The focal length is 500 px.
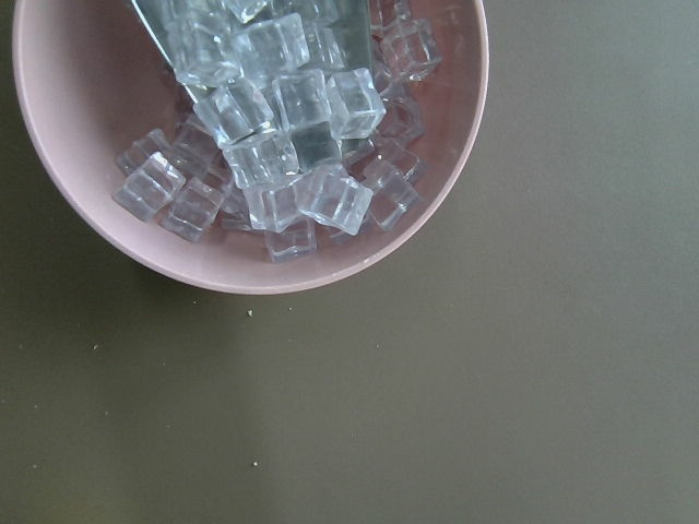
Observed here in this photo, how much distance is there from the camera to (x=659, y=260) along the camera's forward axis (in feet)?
1.09

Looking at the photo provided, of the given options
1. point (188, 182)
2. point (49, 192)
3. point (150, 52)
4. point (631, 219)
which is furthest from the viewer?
point (631, 219)

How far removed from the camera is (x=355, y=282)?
32.3cm

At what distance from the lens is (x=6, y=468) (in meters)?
0.32

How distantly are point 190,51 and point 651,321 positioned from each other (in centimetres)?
32.2

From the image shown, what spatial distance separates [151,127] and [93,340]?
138mm

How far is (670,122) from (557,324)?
149mm

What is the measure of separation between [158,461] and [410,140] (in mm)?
255

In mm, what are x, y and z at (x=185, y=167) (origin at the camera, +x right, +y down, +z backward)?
(-85, -47, -258)

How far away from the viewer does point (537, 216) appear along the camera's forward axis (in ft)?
1.07

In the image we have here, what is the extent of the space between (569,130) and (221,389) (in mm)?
277

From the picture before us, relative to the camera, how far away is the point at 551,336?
33.3cm

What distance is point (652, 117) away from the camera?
324mm

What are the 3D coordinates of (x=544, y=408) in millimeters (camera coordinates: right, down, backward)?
(130, 99, -338)

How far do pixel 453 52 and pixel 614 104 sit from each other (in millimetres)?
141

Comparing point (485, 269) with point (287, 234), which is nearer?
point (287, 234)

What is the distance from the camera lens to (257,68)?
218mm

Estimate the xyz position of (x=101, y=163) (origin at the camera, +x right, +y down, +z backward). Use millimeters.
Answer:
(-121, -47, -245)

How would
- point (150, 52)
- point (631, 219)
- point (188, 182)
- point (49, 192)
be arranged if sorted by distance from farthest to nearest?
point (631, 219), point (49, 192), point (150, 52), point (188, 182)

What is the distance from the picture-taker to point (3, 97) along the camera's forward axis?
0.983 ft

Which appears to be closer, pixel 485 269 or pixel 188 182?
pixel 188 182

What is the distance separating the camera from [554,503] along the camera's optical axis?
1.131 ft
